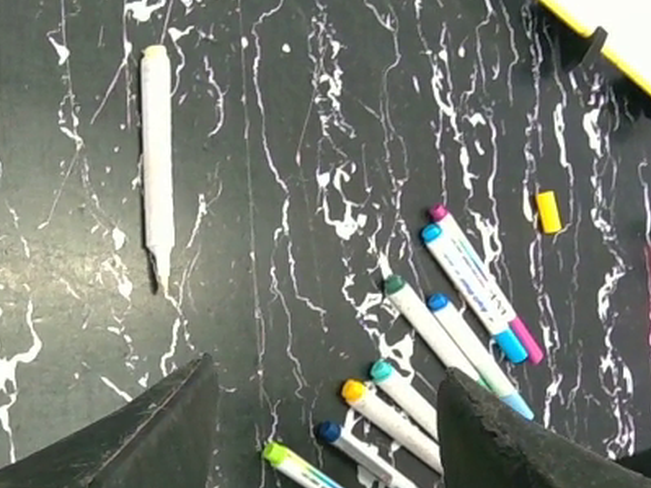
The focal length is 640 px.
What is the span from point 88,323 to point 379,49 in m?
0.245

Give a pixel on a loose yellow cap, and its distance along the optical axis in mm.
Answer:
[550,211], 487 mm

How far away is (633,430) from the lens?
0.541m

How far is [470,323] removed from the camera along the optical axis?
0.425m

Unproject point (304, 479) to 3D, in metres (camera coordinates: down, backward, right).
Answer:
(0.118, -0.314, -0.011)

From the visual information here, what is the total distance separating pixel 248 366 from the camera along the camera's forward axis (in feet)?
1.033

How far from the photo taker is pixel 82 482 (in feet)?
0.253

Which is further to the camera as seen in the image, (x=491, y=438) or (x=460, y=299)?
(x=460, y=299)

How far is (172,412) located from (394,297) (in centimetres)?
27.6

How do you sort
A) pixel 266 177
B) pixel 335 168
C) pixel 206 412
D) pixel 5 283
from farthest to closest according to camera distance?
pixel 335 168, pixel 266 177, pixel 5 283, pixel 206 412

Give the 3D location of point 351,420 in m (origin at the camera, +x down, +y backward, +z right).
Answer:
(0.098, -0.350, 0.015)

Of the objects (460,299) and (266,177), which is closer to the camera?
(266,177)

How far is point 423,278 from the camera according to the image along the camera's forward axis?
1.317 ft

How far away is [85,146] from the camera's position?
0.924 ft

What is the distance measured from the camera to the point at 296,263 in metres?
0.343

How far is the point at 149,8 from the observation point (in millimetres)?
311

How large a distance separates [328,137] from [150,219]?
0.406 feet

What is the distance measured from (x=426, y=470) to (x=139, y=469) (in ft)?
1.053
